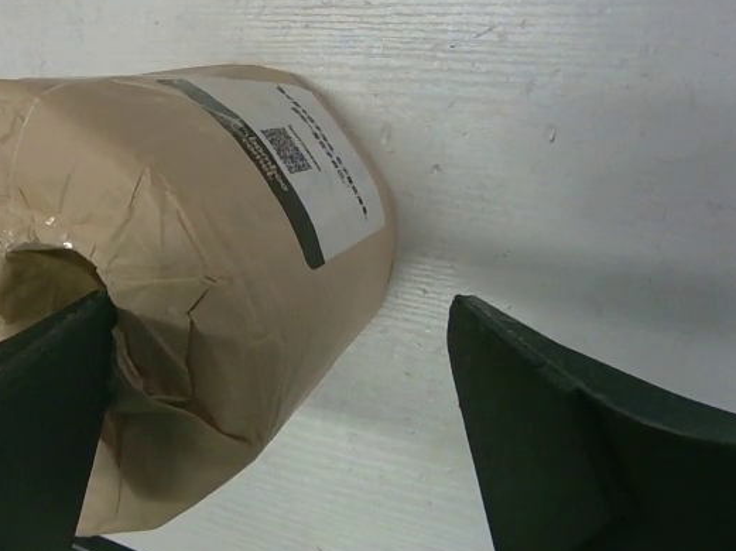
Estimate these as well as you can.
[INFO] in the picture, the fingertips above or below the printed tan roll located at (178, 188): Below
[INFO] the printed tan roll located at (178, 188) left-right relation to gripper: Left
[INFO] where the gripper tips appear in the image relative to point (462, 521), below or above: Above
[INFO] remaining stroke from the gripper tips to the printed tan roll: 6 mm
